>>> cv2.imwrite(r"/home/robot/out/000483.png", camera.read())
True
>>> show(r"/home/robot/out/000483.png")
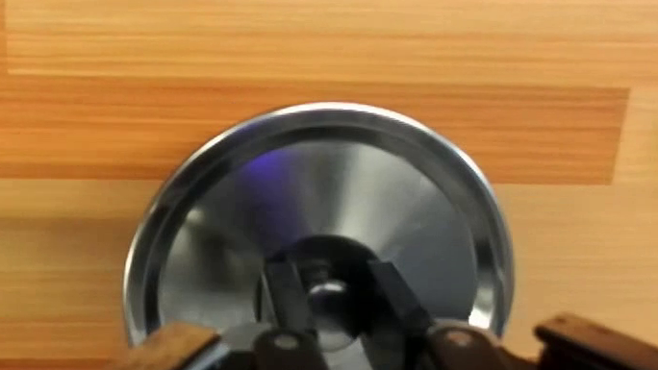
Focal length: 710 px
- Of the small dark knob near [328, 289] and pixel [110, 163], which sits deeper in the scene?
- pixel [110, 163]
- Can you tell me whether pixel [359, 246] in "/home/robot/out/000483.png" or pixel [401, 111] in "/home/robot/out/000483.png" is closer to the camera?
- pixel [359, 246] in "/home/robot/out/000483.png"
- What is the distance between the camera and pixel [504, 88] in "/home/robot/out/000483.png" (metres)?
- about 0.227 metres
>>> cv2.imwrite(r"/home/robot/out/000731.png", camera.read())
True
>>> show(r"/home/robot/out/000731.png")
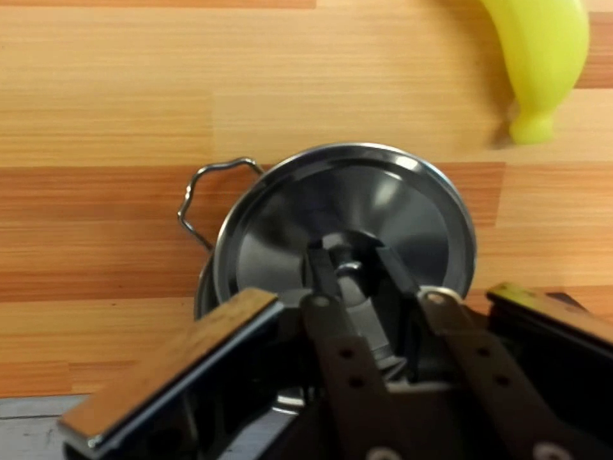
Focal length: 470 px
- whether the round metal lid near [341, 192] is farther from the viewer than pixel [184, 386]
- yes
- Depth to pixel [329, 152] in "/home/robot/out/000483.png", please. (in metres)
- about 0.177 metres
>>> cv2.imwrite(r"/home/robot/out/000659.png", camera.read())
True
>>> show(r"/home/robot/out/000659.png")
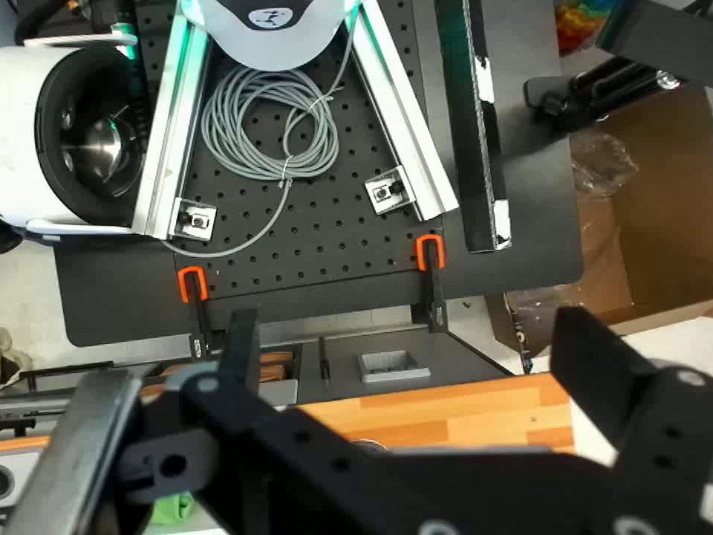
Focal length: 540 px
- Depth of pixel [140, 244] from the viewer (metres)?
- about 0.654 metres
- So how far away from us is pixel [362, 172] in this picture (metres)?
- about 0.655 metres
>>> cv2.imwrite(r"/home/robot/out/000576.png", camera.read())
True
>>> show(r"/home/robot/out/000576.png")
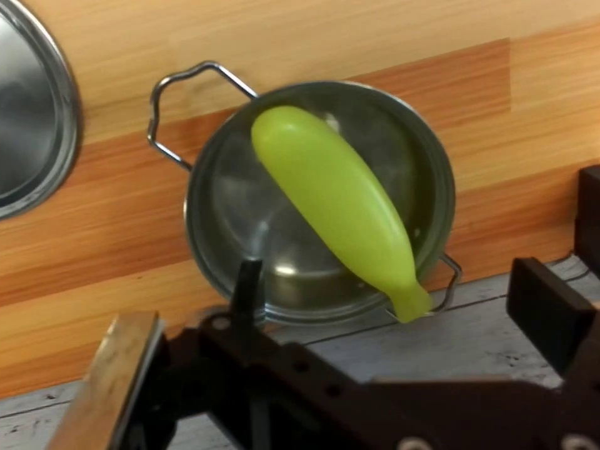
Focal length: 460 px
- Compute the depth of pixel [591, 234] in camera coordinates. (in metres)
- about 0.203 metres
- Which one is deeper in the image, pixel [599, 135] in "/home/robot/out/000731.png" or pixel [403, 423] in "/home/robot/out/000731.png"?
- pixel [599, 135] in "/home/robot/out/000731.png"
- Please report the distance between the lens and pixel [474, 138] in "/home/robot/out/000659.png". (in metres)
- about 0.641 metres
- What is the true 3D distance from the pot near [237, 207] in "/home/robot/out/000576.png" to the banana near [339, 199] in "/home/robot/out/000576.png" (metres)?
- about 0.048 metres
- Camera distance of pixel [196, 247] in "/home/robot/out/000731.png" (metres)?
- about 0.204 metres
